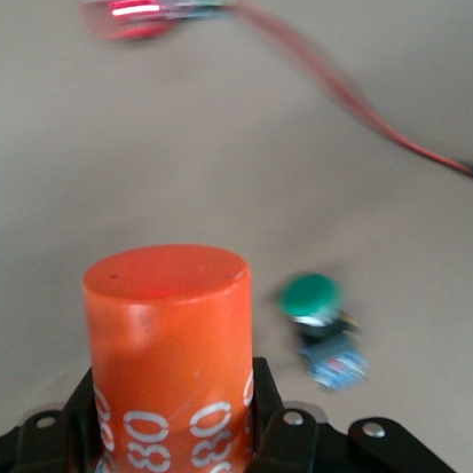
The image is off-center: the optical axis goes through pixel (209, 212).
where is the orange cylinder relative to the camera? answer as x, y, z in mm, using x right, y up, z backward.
(-9, -22, -101)
